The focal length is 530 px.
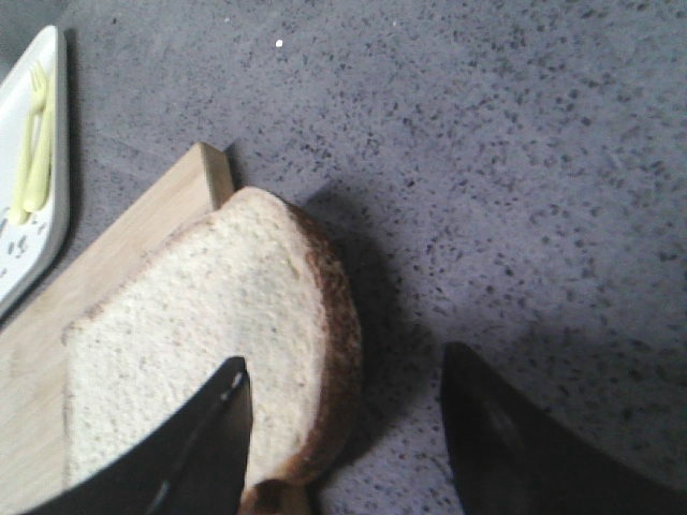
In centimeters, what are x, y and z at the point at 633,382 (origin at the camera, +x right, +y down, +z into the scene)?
(7.1, 3.3, 12.8)

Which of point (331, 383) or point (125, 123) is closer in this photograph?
point (331, 383)

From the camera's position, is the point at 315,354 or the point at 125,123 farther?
the point at 125,123

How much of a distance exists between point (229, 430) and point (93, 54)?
0.42 meters

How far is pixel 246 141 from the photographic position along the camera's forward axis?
0.26 meters

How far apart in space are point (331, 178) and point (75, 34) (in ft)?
1.24

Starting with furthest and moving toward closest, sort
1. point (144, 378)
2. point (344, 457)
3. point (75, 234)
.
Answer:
point (75, 234) → point (144, 378) → point (344, 457)

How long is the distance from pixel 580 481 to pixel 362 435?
0.11 m

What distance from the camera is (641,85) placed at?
14.9cm

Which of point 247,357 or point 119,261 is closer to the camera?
point 247,357

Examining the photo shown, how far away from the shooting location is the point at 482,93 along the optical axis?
0.18 m

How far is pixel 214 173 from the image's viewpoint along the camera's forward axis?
243 millimetres

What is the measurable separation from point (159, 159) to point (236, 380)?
0.776 feet

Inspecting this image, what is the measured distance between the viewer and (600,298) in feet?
0.45

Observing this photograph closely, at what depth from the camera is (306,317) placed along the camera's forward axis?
0.15m

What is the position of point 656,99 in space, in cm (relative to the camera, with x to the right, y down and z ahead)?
(8.6, -4.0, 14.5)

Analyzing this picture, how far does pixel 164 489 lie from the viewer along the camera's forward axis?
6.7 cm

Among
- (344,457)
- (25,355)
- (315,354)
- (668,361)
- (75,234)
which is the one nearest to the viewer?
(668,361)

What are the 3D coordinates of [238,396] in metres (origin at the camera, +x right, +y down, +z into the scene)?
(-0.019, 0.028, 0.097)

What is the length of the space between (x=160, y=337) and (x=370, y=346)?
0.08m

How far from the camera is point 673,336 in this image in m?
0.13

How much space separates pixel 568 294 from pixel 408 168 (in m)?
0.07

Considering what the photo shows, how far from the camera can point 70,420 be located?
0.22m
